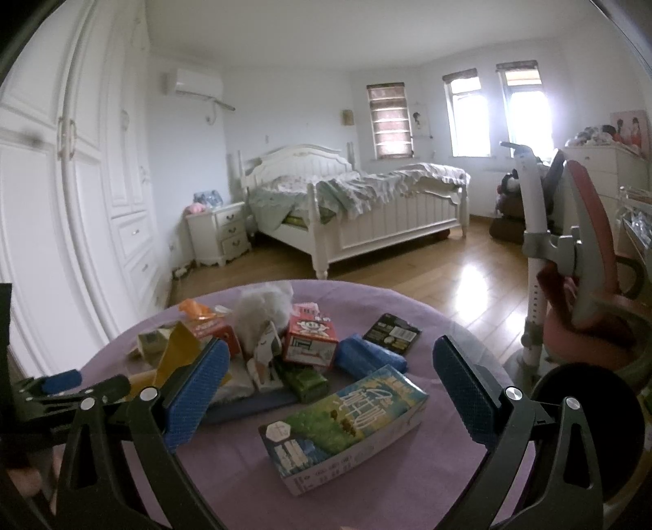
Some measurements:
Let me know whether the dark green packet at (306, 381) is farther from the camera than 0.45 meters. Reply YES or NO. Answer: NO
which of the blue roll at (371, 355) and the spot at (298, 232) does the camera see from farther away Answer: The spot at (298, 232)
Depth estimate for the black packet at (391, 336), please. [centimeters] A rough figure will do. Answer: 28 centimeters
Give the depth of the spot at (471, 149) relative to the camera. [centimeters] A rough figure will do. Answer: 293 centimeters
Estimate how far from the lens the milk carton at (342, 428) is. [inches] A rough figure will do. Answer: 6 inches
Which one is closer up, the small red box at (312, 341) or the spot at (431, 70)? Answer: The small red box at (312, 341)
